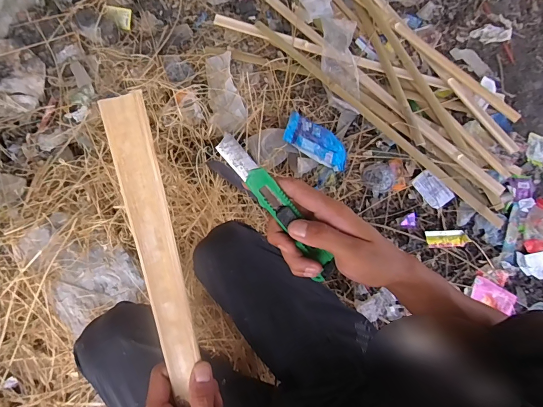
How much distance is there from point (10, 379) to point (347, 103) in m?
1.061

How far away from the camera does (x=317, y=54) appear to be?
1049 mm

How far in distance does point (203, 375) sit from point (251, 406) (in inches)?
9.20

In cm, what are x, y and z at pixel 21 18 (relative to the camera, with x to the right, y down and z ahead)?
(-76.9, -56.8, 104.2)

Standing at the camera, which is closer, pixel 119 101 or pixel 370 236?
pixel 119 101

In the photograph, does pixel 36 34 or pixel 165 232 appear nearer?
pixel 165 232

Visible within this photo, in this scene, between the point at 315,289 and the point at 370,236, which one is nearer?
the point at 370,236

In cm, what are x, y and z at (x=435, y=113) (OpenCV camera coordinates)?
(47.3, -25.9, 102.8)

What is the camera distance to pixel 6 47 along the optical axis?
99.0 cm

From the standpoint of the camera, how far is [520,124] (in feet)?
3.390

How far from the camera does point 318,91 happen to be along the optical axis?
1065 millimetres

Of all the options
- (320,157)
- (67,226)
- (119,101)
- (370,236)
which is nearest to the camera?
(119,101)

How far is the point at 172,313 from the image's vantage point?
1.044ft

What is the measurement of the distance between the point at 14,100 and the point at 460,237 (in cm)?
125.3

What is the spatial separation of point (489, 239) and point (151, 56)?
1.091 metres

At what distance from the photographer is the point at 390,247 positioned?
0.336 metres

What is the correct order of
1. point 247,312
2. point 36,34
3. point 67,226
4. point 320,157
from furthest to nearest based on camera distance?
point 36,34
point 320,157
point 67,226
point 247,312

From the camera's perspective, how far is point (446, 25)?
113.2 centimetres

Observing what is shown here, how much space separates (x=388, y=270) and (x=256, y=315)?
28.0 cm

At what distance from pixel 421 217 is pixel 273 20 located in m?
0.756

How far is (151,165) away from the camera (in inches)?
10.98

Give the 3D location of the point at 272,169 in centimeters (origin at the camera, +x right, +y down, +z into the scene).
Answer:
(0.1, -8.9, 92.6)

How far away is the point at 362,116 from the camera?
40.68 inches
